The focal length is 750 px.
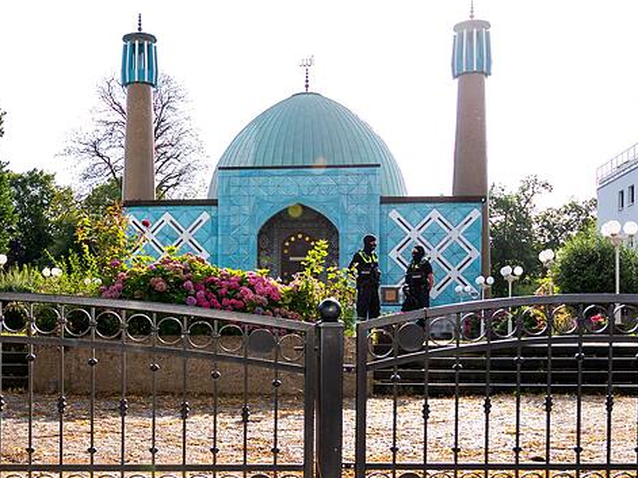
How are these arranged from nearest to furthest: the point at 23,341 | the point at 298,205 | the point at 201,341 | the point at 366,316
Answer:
the point at 23,341 → the point at 201,341 → the point at 366,316 → the point at 298,205

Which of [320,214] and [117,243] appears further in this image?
[320,214]

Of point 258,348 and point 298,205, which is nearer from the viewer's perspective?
point 258,348

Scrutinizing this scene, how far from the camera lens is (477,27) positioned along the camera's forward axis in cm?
3041

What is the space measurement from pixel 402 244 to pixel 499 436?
758 inches

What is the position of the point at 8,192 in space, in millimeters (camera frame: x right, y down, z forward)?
(-12482, -1852, 29829)

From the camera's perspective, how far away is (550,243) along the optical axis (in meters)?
51.9

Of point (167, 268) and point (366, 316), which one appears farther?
point (366, 316)

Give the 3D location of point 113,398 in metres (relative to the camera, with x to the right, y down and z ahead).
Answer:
(-2.71, 2.10, 9.69)

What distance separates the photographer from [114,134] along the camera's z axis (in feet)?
112

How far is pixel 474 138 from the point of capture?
98.1 ft

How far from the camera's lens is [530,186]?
5276cm

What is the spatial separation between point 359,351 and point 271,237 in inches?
928

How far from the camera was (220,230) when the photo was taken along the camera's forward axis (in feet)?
88.4

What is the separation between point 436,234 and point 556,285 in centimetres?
447

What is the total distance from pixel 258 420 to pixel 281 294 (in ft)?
11.6

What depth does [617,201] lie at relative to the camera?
41.6 metres

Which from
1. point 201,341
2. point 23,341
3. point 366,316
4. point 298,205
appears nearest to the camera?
point 23,341

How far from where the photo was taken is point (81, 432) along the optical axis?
278 inches

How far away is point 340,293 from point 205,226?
1485 cm

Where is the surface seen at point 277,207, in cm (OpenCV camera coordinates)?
(-153, -113, 2707)

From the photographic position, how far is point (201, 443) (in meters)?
6.64

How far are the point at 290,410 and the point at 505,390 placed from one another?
3.47 metres
